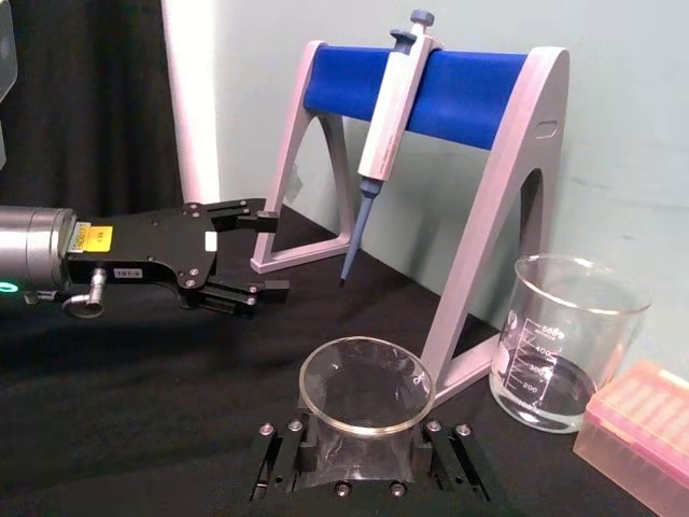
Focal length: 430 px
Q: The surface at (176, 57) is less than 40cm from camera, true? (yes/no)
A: No
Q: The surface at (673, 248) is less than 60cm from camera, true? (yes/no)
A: Yes
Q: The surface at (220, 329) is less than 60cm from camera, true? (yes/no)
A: Yes
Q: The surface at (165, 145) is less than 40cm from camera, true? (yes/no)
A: No
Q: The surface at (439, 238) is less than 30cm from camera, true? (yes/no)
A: No
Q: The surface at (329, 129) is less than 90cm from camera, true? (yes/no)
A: Yes
